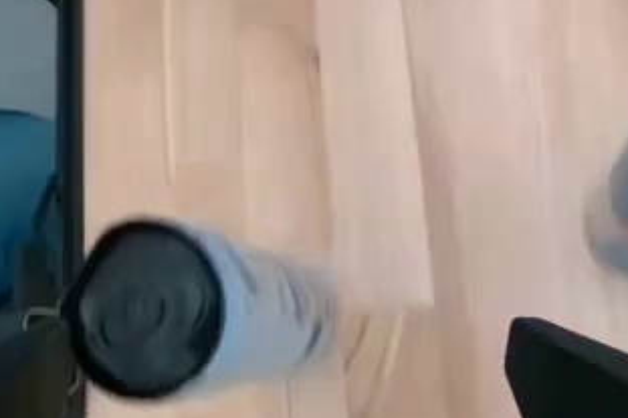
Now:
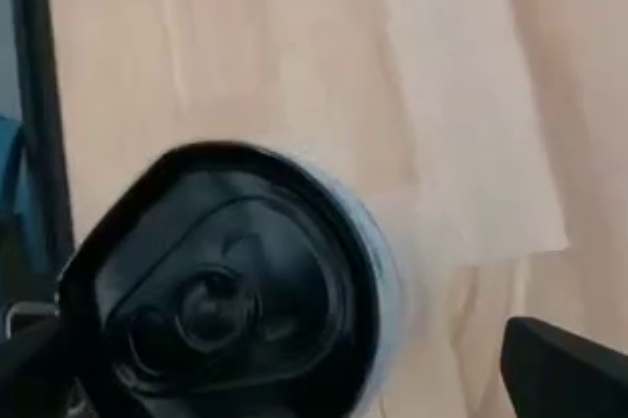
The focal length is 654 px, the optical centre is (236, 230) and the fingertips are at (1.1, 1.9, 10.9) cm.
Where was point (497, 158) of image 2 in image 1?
[391, 233]
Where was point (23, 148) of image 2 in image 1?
[53, 191]
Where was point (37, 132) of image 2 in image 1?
[64, 179]
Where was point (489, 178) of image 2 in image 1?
[383, 248]
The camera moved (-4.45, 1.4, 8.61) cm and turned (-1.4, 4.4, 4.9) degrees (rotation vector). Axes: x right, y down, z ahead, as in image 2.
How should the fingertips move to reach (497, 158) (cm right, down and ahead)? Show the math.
Match in image 1: (391, 233)
Lens distortion: small
Corrected for the turn = (391, 233) rotated by (1.4, -4.4, -4.9) degrees = (338, 206)
Parallax in x = 338 - 497 = -159 px
Pixels from centre = 338 - 236 = 102 px
Depth = (focal length * move right - pixels from centre * move ahead) / parallax = (654 * (-4.45) - 102 * 8.61) / (-159) = (-2910.3 - 878.22) / (-159) = -3788.52 / (-159) = 23.8 cm
Right of the camera = (x - centre x) * depth / focal length = (497 - 236) * 23.8 / 654 = 9.5 cm
Down from the camera = (y - centre y) * depth / focal length = (158 - 230) * 23.8 / 654 = -2.6 cm
Offset = (right, down, depth) - fingertips = (9.5, -2.6, 23.8) - (1.1, 1.9, 10.9) = (8.4, -4.5, 12.9) cm
Between the fingers? no
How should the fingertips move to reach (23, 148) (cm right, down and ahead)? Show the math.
Match in image 1: (53, 191)
Lens distortion: small
Corrected for the turn = (53, 191) rotated by (1.4, -4.4, -4.9) degrees = (-6, 192)
Parallax in y = 192 - 148 = 44 px
Pixels from centre = 192 - 230 = -38 px
Depth = (focal length * move down - pixels from centre * move ahead) / parallax = (654 * 1.4 - (-38) * 8.61) / 44 = (915.6 - (-327.18)) / 44 = 1242.78 / 44 = 28.2 cm
Right of the camera = (x - centre x) * depth / focal length = (23 - 236) * 28.2 / 654 = -9.2 cm
Down from the camera = (y - centre y) * depth / focal length = (148 - 230) * 28.2 / 654 = -3.5 cm
Offset = (right, down, depth) - fingertips = (-9.2, -3.5, 28.2) - (1.1, 1.9, 10.9) = (-10.3, -5.4, 17.3) cm
Between the fingers? no
